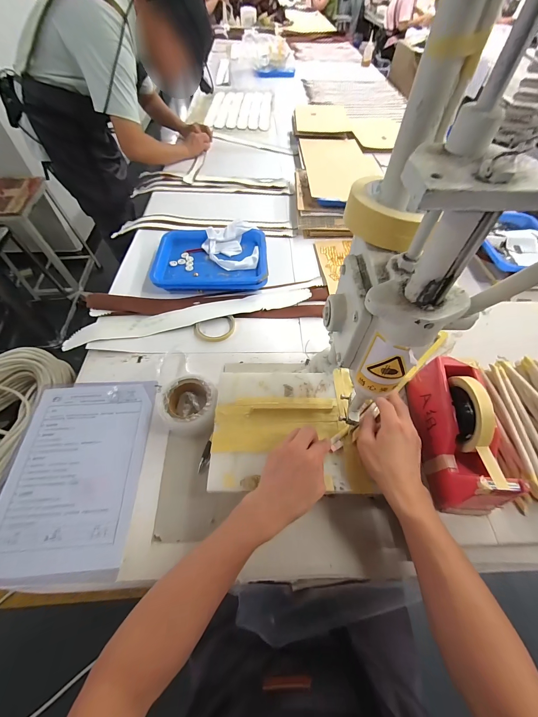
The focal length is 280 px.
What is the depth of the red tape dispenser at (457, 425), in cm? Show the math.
Edge pixels: (427, 363), (490, 512)
Actual size ~ 22.7 cm
Apparent size = sqrt((490 - 427)**2 + (512 - 363)**2) = 162 px
Distance = focal length * actual size / apparent size = 280 * 22.7 / 162 = 39.2 cm
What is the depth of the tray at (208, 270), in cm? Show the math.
Edge pixels: (149, 268), (268, 265)
Actual size ~ 31.5 cm
Apparent size = sqrt((268 - 149)**2 + (268 - 265)**2) = 119 px
Distance = focal length * actual size / apparent size = 280 * 31.5 / 119 = 74.1 cm
